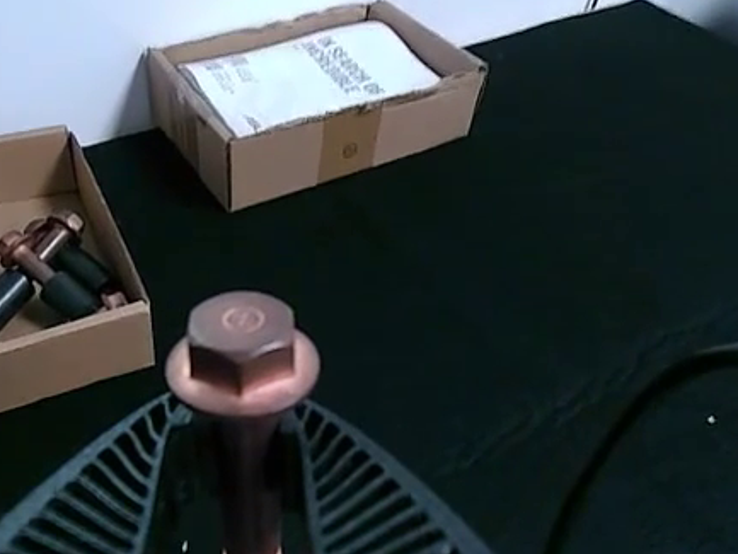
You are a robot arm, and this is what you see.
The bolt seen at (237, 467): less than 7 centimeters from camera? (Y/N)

N

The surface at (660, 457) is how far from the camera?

about 38.8 centimeters

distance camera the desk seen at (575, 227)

about 50.0 centimeters

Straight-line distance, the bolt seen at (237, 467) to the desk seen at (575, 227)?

about 41.6 centimeters

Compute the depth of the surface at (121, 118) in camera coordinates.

about 51.8 centimeters

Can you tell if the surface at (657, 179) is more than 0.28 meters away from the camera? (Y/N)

Y

